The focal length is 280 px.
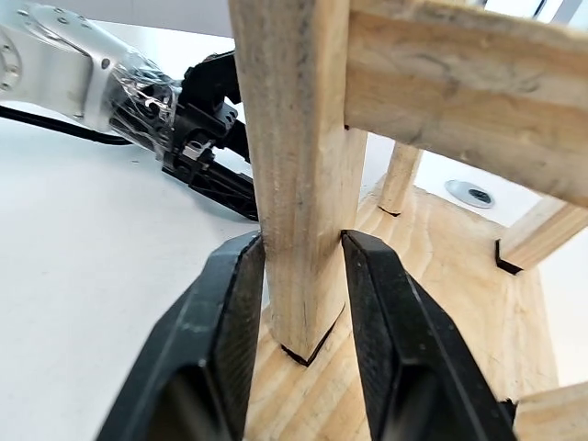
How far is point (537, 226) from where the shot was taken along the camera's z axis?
210 mm

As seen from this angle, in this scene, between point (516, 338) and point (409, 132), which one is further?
point (516, 338)

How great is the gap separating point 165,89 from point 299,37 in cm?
17.5

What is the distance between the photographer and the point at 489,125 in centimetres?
5.9

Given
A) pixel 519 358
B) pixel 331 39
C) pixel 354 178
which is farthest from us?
pixel 519 358

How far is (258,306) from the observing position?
85 mm

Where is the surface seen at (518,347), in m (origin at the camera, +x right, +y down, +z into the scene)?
(0.137, 0.074, 0.174)

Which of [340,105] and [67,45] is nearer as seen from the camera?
[340,105]

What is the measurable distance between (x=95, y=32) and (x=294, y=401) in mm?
253

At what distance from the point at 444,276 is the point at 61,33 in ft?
0.992

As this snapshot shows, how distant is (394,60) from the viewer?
2.37 inches

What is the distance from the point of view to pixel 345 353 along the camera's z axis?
0.141 m

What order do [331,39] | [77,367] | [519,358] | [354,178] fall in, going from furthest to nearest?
[519,358]
[77,367]
[354,178]
[331,39]

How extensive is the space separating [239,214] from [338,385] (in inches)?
5.50

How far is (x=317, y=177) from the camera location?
0.072 m

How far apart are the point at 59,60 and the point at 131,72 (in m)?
0.040

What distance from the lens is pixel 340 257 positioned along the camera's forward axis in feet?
0.359

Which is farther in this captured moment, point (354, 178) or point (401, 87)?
point (354, 178)

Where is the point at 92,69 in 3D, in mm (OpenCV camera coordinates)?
(-135, -105, 180)

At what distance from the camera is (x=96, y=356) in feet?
0.429

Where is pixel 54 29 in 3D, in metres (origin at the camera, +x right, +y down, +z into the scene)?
(-0.151, -0.123, 0.167)

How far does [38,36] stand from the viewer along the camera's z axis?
0.531 ft

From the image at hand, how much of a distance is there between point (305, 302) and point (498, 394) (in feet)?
0.407
